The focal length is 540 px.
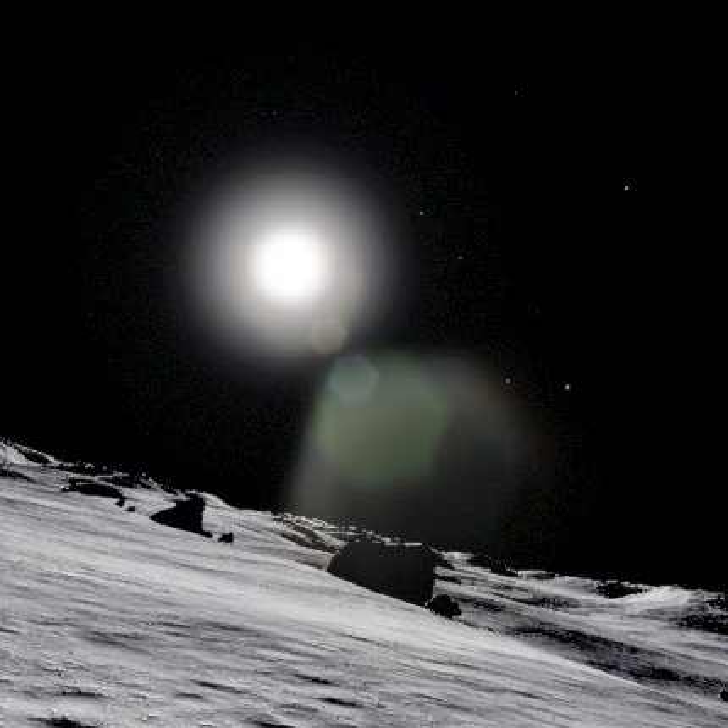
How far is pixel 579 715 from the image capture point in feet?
37.1

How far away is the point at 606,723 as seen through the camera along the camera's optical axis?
11.0m

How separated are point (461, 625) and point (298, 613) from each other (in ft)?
64.7

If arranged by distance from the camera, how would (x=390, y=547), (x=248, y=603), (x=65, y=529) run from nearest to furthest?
(x=248, y=603) → (x=65, y=529) → (x=390, y=547)

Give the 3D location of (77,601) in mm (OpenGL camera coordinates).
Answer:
(-6535, -5461, -11999)

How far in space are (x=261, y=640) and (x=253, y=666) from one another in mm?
2602

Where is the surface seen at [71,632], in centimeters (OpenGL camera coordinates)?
(-497, -460, -897)

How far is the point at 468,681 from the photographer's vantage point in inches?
481

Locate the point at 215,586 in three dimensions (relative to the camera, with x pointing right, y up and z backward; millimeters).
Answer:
(-6292, -9467, -22496)

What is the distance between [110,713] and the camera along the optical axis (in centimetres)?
560

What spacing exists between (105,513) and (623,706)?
231 ft

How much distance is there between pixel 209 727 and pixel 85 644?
3721 millimetres

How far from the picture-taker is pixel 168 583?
1994cm

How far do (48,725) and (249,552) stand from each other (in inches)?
2232

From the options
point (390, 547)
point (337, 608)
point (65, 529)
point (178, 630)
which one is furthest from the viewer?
point (390, 547)

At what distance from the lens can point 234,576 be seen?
30606 millimetres

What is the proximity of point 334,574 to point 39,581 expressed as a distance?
163ft

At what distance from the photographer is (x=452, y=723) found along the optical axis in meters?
8.14

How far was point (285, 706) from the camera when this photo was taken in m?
7.22

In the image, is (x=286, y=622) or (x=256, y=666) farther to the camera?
(x=286, y=622)

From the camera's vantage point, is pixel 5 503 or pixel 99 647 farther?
pixel 5 503

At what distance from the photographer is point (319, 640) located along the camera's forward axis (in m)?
13.3

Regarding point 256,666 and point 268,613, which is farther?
point 268,613
